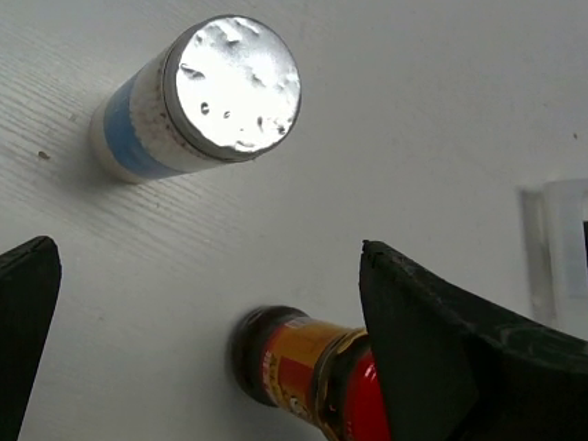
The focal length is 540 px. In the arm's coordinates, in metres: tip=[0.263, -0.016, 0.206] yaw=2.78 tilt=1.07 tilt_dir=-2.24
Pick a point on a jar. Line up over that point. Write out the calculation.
Jar: at (320, 383)
Where the gripper would land: (60, 250)
Gap right in the image ≈ 0.111 m
Gap up in the image ≈ -0.068 m
Image right, in the arm's axes = (cos(yaw), sin(yaw)) = (cos(2.78), sin(2.78)) = (-0.935, 0.354)
Image up, in the arm's axes = (-sin(yaw), cos(yaw)) = (-0.354, -0.935)
Move = gap right × image right + gap up × image up = 0.111 × (-0.935, 0.354) + (-0.068) × (-0.354, -0.935) = (-0.080, 0.103) m
New position = tip + move = (0.263, -0.016) + (-0.080, 0.103) = (0.183, 0.087) m
Distance to move = √((-0.080)² + 0.103²) = 0.130 m
Lined up before the move (within 0.02 m)? 0.130 ≥ 0.02, so no
